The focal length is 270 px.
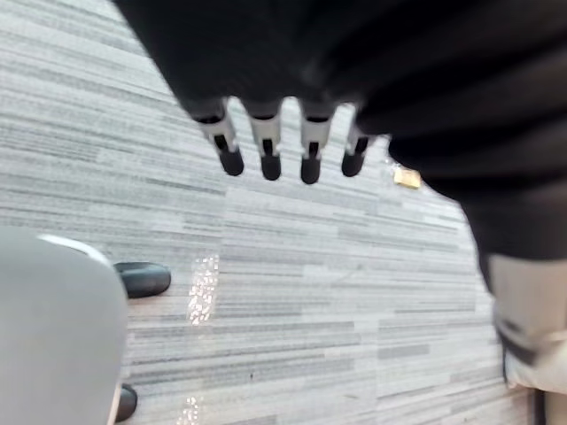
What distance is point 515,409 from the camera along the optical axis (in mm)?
1051

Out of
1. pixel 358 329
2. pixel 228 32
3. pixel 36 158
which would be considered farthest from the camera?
pixel 358 329

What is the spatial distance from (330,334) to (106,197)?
23.76 inches

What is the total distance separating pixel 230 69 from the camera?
0.322 ft

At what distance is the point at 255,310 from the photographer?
2.053 ft

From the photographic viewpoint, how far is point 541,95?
0.358ft

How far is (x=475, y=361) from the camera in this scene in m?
0.953

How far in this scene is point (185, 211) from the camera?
0.583 m

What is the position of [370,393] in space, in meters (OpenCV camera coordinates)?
(0.221, 0.476, 0.737)

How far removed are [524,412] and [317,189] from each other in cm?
130.2

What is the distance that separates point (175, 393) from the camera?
0.536 m

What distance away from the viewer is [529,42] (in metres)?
0.098

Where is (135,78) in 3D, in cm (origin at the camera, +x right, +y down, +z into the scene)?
(-33.0, -30.4, 57.2)

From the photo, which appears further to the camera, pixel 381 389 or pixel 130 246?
pixel 381 389

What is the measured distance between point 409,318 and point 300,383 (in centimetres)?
39.8

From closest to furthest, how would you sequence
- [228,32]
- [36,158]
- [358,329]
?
[228,32] < [36,158] < [358,329]

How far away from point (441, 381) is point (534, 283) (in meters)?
0.859

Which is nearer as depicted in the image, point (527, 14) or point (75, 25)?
point (527, 14)

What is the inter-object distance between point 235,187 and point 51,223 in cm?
34.7

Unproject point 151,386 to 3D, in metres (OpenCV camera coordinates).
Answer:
(-0.268, 0.321, 0.518)

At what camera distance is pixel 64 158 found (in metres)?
0.507

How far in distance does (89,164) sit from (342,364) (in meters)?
0.745

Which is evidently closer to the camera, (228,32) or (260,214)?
(228,32)
